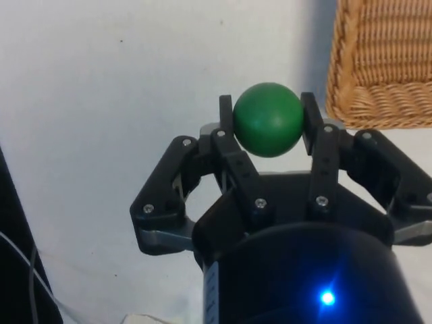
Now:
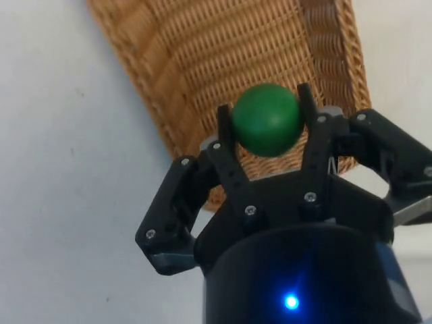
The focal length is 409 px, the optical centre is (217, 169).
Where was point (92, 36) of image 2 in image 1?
out of view
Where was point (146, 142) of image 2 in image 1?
[292, 37]
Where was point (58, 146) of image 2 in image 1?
[210, 10]
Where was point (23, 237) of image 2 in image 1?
[127, 98]
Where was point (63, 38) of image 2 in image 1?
out of view
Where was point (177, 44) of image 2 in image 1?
out of view
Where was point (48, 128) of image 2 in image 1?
out of view
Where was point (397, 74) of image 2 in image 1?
out of view
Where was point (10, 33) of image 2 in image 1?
out of view
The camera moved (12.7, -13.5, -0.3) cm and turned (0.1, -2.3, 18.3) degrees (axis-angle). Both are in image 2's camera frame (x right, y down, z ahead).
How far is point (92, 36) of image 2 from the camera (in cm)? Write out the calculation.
Same point in image 1: out of view, so can't triangulate
Depth ≈ 38.2 cm
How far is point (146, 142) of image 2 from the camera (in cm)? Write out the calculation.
Same point in image 1: (292, 37)
Lens distortion: small
Corrected for the turn = (292, 37) rotated by (-0.1, 2.3, -18.3) degrees = (263, 17)
Disparity in y = 17 - 142 = -125 px
Pixels from centre = 17 - 169 = -152 px
Depth = (focal length * move down - pixels from centre * move ahead) / disparity = (409 * (-13.5) - (-152) * (-0.3)) / (-125) = (-5521.5 - 45.6) / (-125) = -5567.1 / (-125) = 44.5 cm
